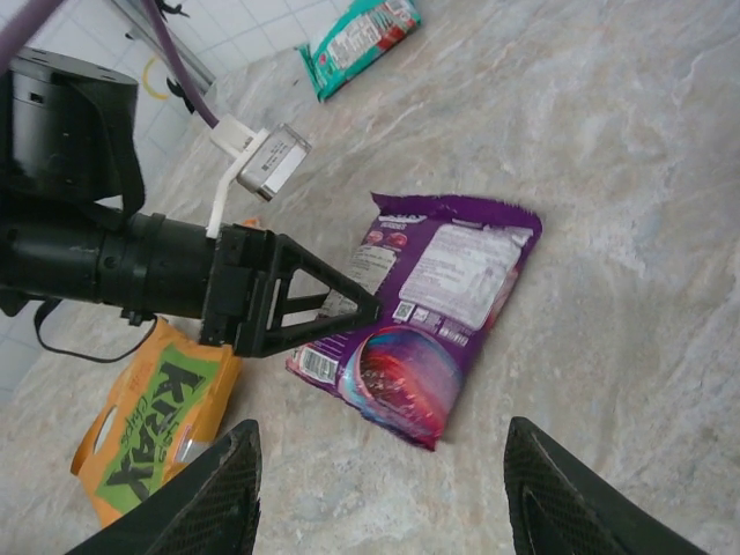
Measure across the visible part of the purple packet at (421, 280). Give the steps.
True span ≈ 15.9 cm
Edge pixels: (358, 408), (464, 196)
Span in pixels = √((464 − 358)² + (408 − 196)²) = 237 px
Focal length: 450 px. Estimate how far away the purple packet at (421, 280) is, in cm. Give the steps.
Depth = focal length × true span / span in pixels = 450 × 15.9 / 237 = 30.2 cm
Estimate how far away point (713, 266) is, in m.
0.226
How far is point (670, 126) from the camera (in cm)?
27.8
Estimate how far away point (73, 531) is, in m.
0.385
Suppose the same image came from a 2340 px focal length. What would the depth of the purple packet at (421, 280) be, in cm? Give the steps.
Depth = focal length × true span / span in pixels = 2340 × 15.9 / 237 = 157.0 cm
